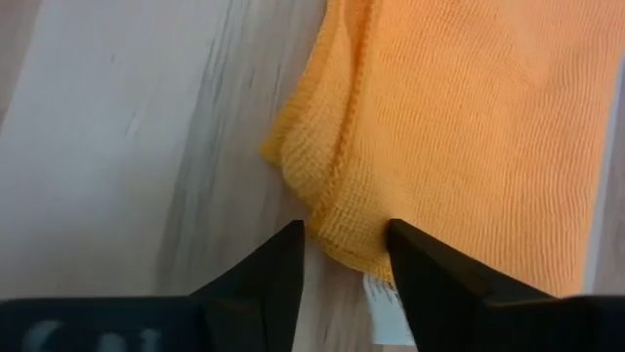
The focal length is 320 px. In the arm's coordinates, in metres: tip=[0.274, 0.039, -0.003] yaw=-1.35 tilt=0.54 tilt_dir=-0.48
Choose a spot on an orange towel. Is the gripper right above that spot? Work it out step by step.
Orange towel: at (439, 131)
Going straight down, the gripper lands at: (344, 234)
Offset right in the picture ~ 0.041 m
Offset up in the picture ~ 0.039 m
Picture right, in the arm's axes = (cos(yaw), sin(yaw)) = (cos(-1.35), sin(-1.35)) = (0.219, -0.976)
Picture up, in the arm's axes = (-sin(yaw), cos(yaw)) = (0.976, 0.219)
Move = offset right * picture right + offset up * picture up = 0.041 * (0.219, -0.976) + 0.039 * (0.976, 0.219) = (0.047, -0.031) m
New position = tip + move = (0.274, 0.039) + (0.047, -0.031) = (0.321, 0.008) m
Distance to move = sqrt(0.047**2 + (-0.031)**2) = 0.056 m
Lined up (within 0.02 m)? 0.056 >= 0.02, so no
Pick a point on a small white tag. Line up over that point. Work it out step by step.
Small white tag: at (392, 329)
Going straight down, the gripper lands at: (344, 234)
Offset right in the picture ~ 0.022 m
Offset up in the picture ~ -0.037 m
Picture right, in the arm's axes = (cos(yaw), sin(yaw)) = (cos(-1.35), sin(-1.35)) = (0.219, -0.976)
Picture up, in the arm's axes = (-sin(yaw), cos(yaw)) = (0.976, 0.219)
Move = offset right * picture right + offset up * picture up = 0.022 * (0.219, -0.976) + (-0.037) * (0.976, 0.219) = (-0.031, -0.030) m
New position = tip + move = (0.274, 0.039) + (-0.031, -0.030) = (0.243, 0.009) m
Distance to move = sqrt((-0.031)**2 + (-0.030)**2) = 0.043 m
Lined up to begin with (within 0.02 m)? 0.043 >= 0.02, so no
